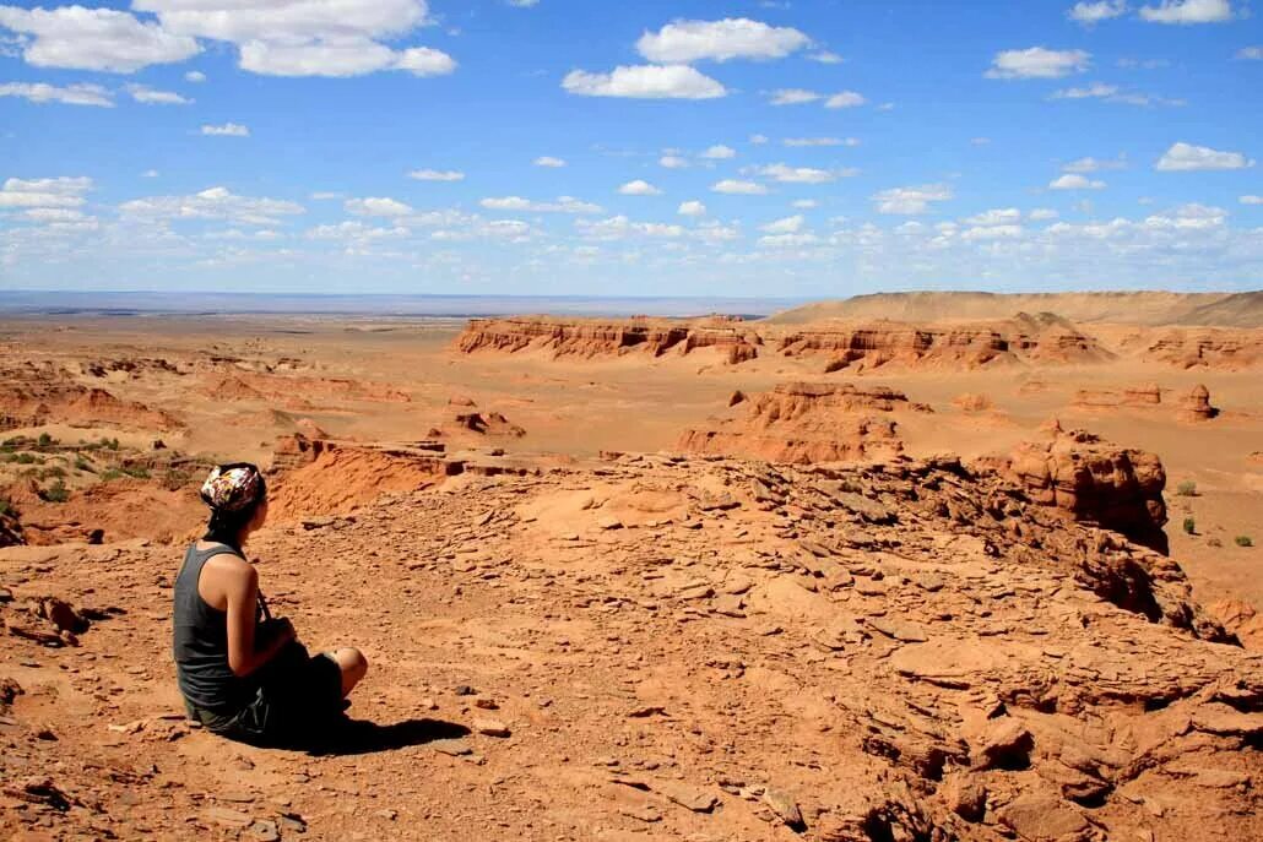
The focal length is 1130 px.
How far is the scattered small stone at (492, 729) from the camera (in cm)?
613.3
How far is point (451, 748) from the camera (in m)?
5.770
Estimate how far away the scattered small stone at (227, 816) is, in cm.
442.6
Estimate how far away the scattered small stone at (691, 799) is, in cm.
563.7
